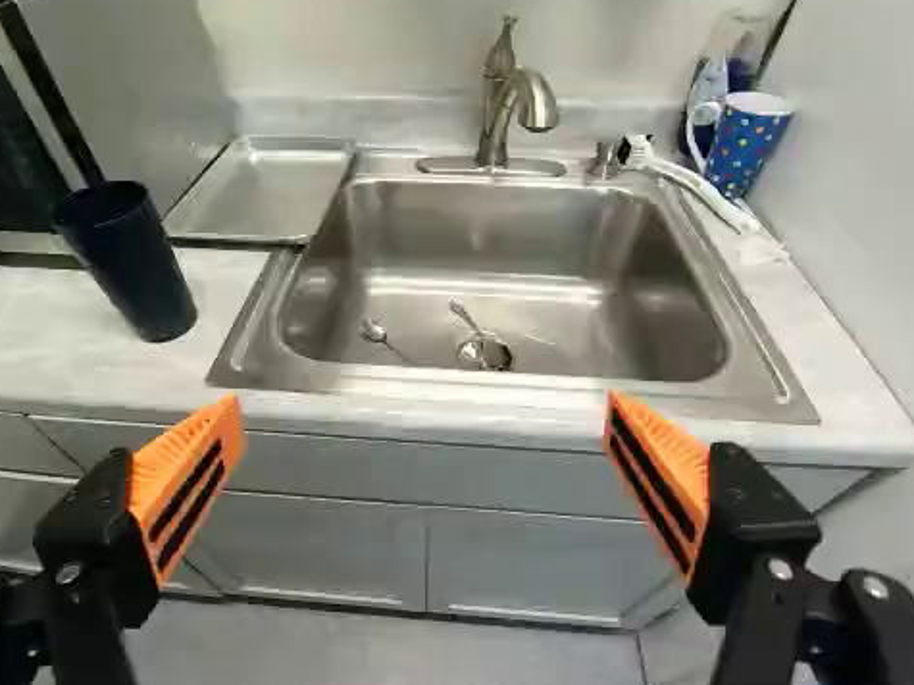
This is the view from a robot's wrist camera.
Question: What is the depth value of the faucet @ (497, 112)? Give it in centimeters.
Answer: 65.9 cm.

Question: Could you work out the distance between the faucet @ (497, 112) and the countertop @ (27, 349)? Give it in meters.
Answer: 0.658 m.

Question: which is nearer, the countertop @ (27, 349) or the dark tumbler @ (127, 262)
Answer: The dark tumbler.

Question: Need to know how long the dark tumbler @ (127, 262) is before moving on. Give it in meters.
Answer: 0.171 m.

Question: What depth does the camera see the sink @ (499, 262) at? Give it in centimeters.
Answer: 81.2 cm.

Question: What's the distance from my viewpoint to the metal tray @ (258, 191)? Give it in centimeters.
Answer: 71.2 cm.

